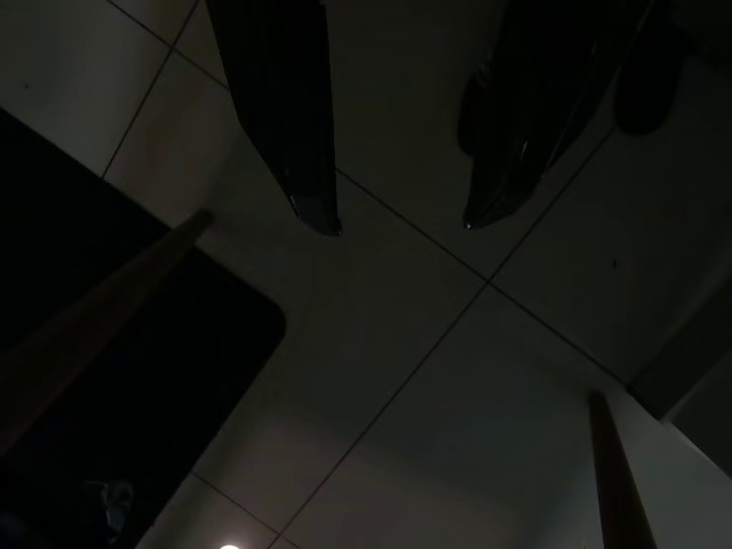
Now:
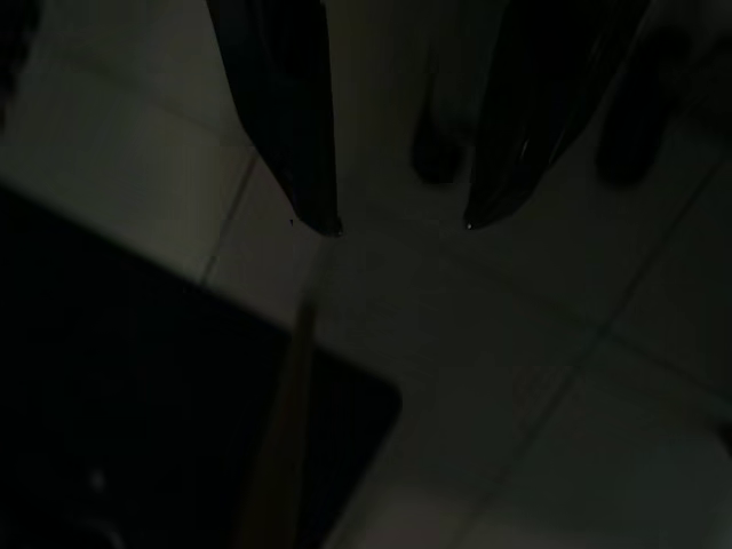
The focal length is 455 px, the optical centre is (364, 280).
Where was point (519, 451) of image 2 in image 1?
[398, 391]
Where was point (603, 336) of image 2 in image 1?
[489, 283]
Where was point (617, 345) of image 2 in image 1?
[501, 295]
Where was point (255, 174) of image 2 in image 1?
[168, 73]
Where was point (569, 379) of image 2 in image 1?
[452, 322]
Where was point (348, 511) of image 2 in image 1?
[227, 432]
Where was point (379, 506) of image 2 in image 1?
[257, 430]
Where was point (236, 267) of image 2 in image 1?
[140, 166]
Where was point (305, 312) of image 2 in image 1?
[197, 216]
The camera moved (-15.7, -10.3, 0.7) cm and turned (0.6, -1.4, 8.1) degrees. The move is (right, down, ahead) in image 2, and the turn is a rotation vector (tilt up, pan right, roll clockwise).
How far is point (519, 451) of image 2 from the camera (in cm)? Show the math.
In image 1: (398, 391)
Lens distortion: small
Corrected for the turn = (398, 391) rotated by (-0.6, 1.4, -8.1) degrees = (425, 390)
Parallax in x = 425 - 519 = -94 px
Pixels from centre = 425 - 364 = 61 px
Depth = (focal length * move right - pixels from centre * move ahead) / parallax = (455 * (-15.7) - 61 * 0.7) / (-94) = (-7143.5 - 42.7) / (-94) = -7186.2 / (-94) = 76.4 cm
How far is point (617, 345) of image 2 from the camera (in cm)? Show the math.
In image 1: (501, 295)
Lens distortion: small
Corrected for the turn = (501, 295) rotated by (-0.6, 1.4, -8.1) degrees = (514, 279)
Parallax in x = 514 - 617 = -103 px
Pixels from centre = 514 - 364 = 150 px
Depth = (focal length * move right - pixels from centre * move ahead) / parallax = (455 * (-15.7) - 150 * 0.7) / (-103) = (-7143.5 - 105) / (-103) = -7248.5 / (-103) = 70.4 cm
